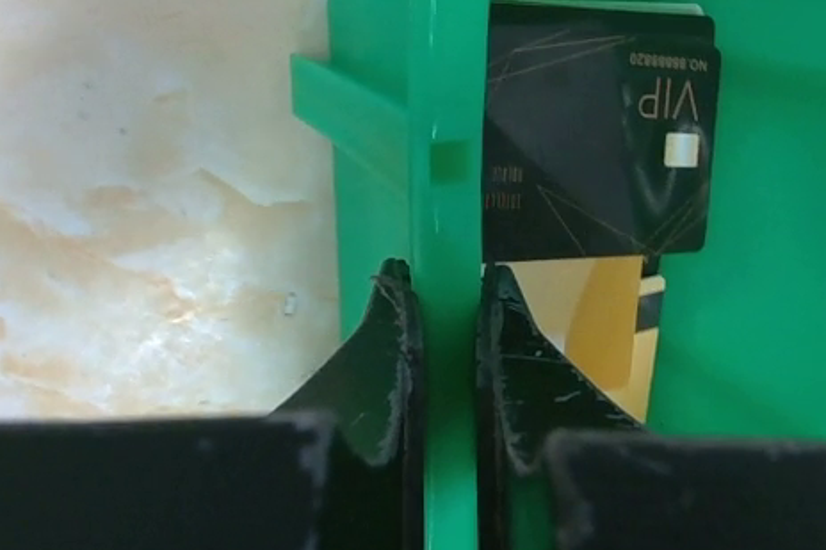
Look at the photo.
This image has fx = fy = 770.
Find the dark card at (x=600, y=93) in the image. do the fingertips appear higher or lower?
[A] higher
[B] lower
B
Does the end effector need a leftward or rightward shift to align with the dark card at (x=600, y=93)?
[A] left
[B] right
B
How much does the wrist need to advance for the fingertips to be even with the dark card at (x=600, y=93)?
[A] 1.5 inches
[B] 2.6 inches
A
